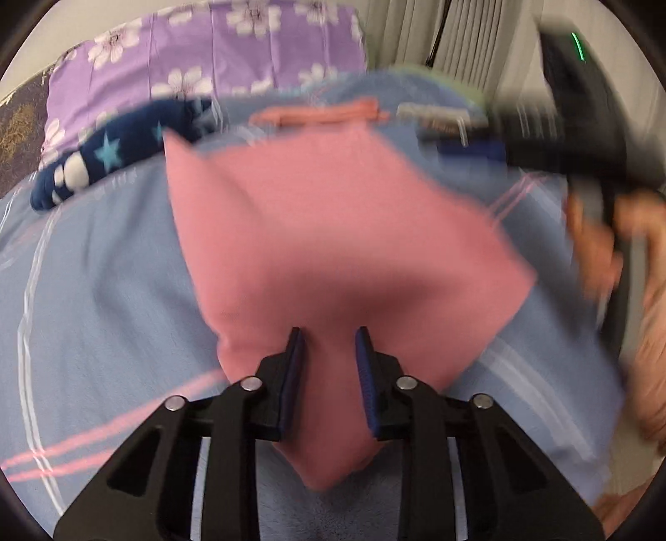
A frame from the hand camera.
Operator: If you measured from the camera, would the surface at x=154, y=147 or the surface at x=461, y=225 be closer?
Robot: That would be the surface at x=461, y=225.
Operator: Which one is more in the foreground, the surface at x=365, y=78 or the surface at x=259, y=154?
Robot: The surface at x=259, y=154 is closest.
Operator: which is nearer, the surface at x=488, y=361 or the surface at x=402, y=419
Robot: The surface at x=402, y=419 is closer to the camera.
